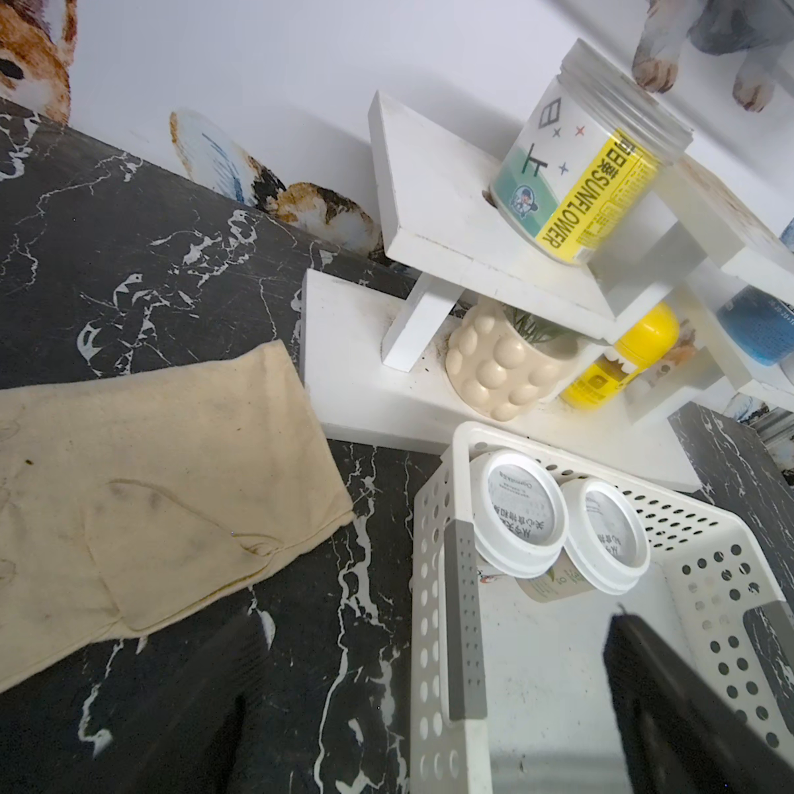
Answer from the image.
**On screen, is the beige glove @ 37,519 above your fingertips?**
Yes.

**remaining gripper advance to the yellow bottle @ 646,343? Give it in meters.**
0.321 meters.

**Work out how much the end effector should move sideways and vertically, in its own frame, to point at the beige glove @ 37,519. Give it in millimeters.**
Left: 177 millimeters, then down: 48 millimeters.

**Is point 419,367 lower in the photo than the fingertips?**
No.

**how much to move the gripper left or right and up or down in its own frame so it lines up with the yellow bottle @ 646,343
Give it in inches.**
Right: 7.4 inches, then down: 2.4 inches.

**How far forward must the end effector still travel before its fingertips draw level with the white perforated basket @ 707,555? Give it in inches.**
8.8 inches.

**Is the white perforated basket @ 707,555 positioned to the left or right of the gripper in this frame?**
Right.

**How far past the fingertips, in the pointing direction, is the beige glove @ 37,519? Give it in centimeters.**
8.7 centimeters.

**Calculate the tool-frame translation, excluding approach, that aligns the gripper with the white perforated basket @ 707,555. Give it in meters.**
Right: 0.235 meters, then down: 0.212 meters.

